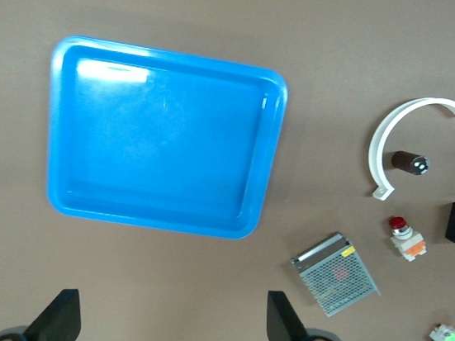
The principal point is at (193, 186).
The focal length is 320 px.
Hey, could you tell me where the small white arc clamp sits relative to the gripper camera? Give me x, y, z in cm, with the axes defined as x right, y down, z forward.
(31.1, 0.7, 51.8)
